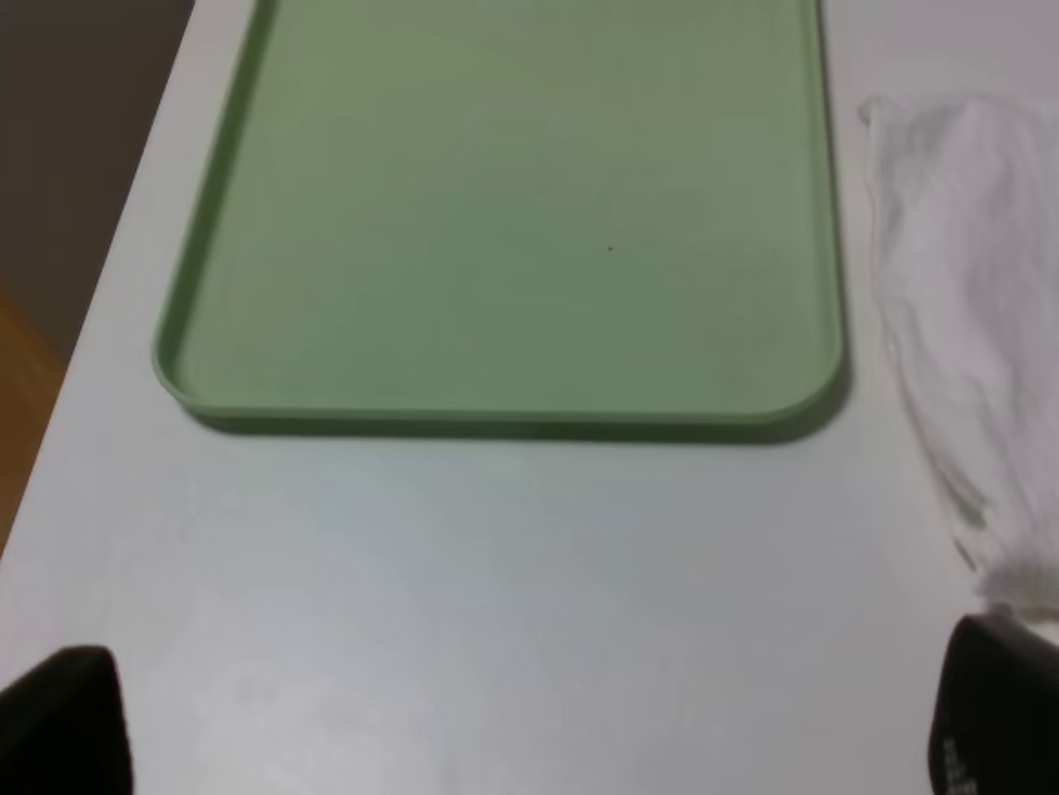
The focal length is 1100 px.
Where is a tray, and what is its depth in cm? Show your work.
Position in the image: (513, 219)
Endpoints: (194, 220), (833, 220)
Apparent size = 833 − 194 = 639 px
Physical size ≈ 25.5 cm
Depth = focal length × physical size ÷ apparent size = 1100 × 25.5 ÷ 639 = 43.9 cm
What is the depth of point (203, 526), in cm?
39.1
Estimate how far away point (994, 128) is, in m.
0.408
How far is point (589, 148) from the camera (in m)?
0.456
